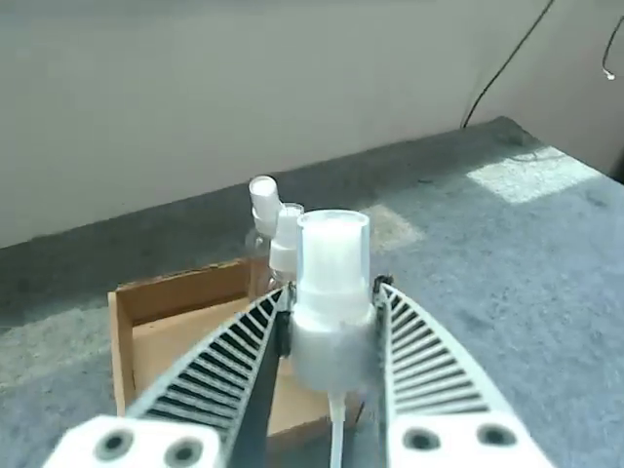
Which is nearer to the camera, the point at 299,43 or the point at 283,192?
the point at 299,43

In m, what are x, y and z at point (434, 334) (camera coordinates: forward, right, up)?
(0.107, 0.030, -0.025)

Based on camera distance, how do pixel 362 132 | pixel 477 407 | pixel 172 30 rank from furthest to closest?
pixel 362 132 → pixel 172 30 → pixel 477 407

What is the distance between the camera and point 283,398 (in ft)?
1.07

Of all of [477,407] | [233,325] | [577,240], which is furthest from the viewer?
[577,240]

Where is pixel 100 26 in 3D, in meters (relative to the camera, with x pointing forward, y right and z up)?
(0.371, -0.177, 0.173)

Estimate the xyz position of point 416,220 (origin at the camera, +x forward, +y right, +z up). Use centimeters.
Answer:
(50.3, 12.1, 1.4)

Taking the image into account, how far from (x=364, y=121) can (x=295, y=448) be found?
418 mm

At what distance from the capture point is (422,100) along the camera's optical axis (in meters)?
0.62

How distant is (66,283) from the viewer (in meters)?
0.40

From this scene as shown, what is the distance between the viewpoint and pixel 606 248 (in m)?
0.49

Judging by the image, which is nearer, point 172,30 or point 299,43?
point 172,30

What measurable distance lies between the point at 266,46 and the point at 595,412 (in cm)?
43.8

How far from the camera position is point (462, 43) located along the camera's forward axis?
23.38 inches

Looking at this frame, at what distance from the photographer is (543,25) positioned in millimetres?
657

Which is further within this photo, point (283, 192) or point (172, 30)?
point (283, 192)

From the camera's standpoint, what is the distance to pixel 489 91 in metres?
0.68

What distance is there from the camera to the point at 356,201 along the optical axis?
52.5 centimetres

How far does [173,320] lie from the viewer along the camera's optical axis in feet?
1.23

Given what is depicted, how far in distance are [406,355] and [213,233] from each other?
0.39m

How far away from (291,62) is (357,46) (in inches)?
3.44

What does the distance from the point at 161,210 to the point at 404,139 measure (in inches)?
14.08

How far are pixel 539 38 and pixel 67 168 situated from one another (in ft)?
2.20
